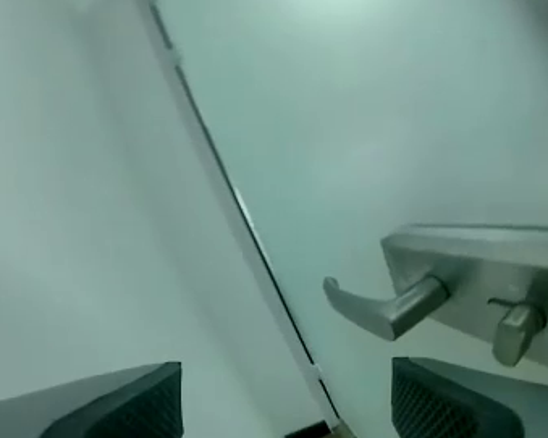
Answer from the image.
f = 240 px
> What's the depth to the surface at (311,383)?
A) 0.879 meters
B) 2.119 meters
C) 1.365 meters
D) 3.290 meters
A) 0.879 meters
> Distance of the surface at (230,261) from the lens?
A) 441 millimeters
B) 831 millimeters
B) 831 millimeters
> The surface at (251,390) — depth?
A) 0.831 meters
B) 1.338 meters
A) 0.831 meters
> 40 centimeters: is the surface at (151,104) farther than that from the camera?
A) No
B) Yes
B) Yes
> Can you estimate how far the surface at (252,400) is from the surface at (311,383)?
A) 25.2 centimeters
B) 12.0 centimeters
A) 25.2 centimeters
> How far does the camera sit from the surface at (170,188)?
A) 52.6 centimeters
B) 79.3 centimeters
B) 79.3 centimeters
